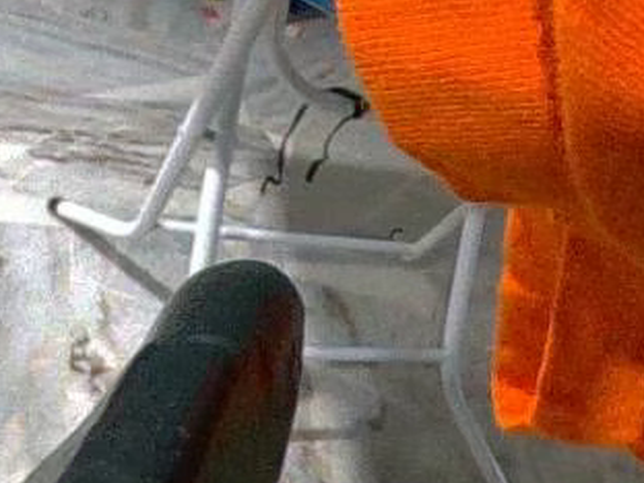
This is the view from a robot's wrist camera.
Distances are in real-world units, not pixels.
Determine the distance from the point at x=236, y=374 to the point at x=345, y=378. 1020 millimeters
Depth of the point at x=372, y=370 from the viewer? 1108 millimeters
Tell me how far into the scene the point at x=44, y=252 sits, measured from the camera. 1103 millimeters
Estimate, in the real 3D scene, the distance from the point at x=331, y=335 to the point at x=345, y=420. 140 millimeters
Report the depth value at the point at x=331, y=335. 1137 millimeters
